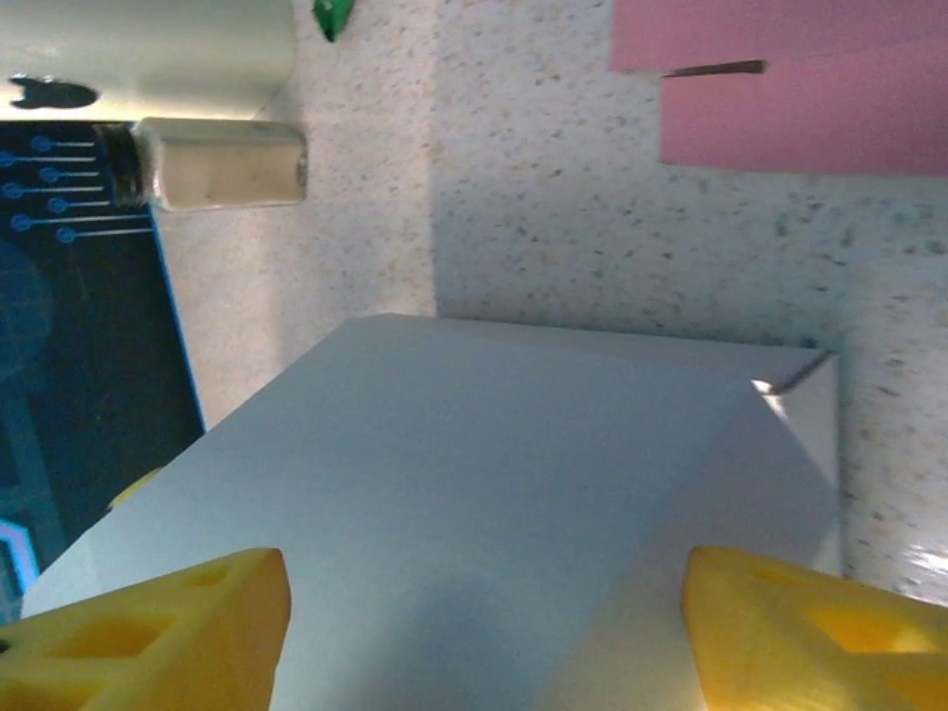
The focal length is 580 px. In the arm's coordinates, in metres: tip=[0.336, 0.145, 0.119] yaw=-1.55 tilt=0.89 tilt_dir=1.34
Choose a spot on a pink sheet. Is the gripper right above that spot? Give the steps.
Pink sheet: at (861, 111)
Spot straight below the gripper: (581, 525)
Gap right in the image ~ 0.012 m
Gap up in the image ~ 0.077 m
Image right, in the arm's axes = (cos(yaw), sin(yaw)) = (cos(-1.55), sin(-1.55)) = (0.021, -1.000)
Image up, in the arm's axes = (-sin(yaw), cos(yaw)) = (1.000, 0.021)
Move = gap right * image right + gap up * image up = 0.012 * (0.021, -1.000) + 0.077 * (1.000, 0.021) = (0.077, -0.010) m
Target = tip + move = (0.336, 0.145) + (0.077, -0.010) = (0.413, 0.135) m
Length of the move = sqrt(0.077**2 + (-0.010)**2) = 0.078 m
Lined up (within 0.02 m)? 0.078 >= 0.02, so no
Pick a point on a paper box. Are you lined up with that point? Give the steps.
Paper box: at (476, 492)
Spot straight below the gripper: (581, 525)
Gap right in the image ~ -0.028 m
Gap up in the image ~ -0.004 m
Image right, in the arm's axes = (cos(yaw), sin(yaw)) = (cos(-1.55), sin(-1.55)) = (0.021, -1.000)
Image up, in the arm's axes = (-sin(yaw), cos(yaw)) = (1.000, 0.021)
Move = gap right * image right + gap up * image up = -0.028 * (0.021, -1.000) + (-0.004) * (1.000, 0.021) = (-0.005, 0.028) m
Target = tip + move = (0.336, 0.145) + (-0.005, 0.028) = (0.331, 0.173) m
Length of the move = sqrt((-0.005)**2 + 0.028**2) = 0.028 m
Lined up (within 0.02 m)? 0.028 >= 0.02, so no
